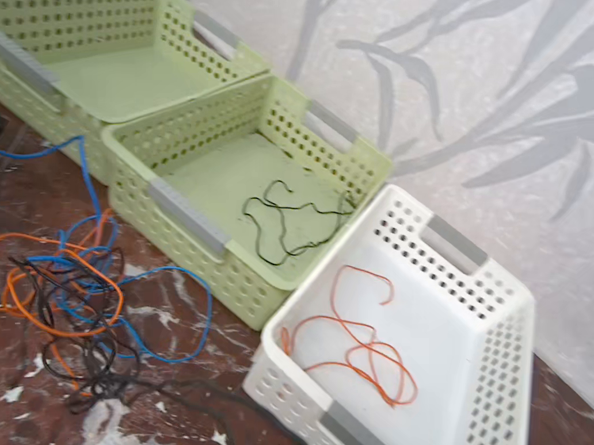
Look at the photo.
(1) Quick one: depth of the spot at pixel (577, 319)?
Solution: 50.8 cm.
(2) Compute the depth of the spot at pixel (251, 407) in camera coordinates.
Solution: 31.5 cm.
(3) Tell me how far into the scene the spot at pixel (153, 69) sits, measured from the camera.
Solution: 58.4 cm.
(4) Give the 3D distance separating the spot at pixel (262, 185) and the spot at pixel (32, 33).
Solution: 30.6 cm.
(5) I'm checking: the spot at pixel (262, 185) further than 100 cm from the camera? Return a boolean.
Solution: False
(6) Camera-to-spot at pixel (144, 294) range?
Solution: 34.6 cm.
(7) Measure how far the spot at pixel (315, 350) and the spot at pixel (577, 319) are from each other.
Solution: 38.6 cm.
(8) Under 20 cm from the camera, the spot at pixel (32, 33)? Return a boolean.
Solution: False
